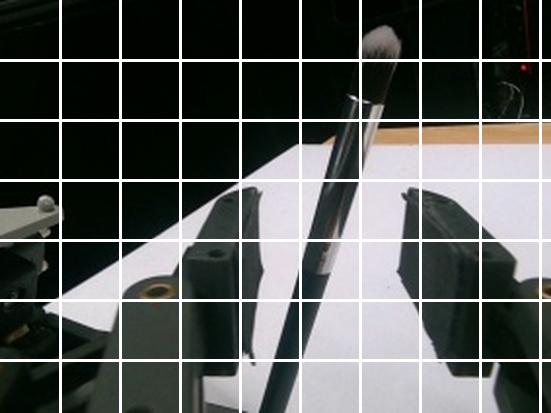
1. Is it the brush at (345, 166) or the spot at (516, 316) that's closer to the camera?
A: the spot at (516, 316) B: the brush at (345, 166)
A
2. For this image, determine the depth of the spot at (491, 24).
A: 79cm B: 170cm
B
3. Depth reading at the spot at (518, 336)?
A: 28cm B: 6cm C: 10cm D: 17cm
B
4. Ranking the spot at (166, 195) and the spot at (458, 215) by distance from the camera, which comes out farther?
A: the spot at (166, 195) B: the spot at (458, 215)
A
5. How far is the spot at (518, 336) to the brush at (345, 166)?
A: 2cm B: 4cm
B
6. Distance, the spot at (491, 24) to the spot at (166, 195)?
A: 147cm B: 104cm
A
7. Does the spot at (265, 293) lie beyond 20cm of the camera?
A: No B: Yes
B
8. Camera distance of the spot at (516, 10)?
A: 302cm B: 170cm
B
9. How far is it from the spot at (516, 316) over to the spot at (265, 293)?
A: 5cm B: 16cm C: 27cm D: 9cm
C
